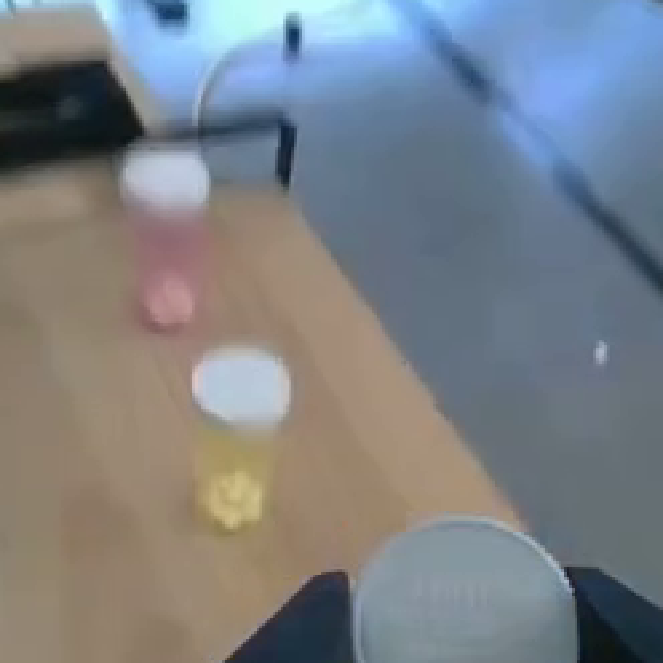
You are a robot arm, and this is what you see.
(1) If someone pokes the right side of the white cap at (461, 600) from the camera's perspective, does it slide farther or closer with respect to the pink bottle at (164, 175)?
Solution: closer
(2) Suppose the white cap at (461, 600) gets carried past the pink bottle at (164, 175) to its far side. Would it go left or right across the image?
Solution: left
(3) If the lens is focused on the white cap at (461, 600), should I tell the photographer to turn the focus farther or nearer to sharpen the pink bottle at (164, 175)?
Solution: farther
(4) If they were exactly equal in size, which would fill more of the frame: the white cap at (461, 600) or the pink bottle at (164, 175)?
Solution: the white cap
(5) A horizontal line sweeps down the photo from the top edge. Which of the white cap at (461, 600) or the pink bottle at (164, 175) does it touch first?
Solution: the pink bottle
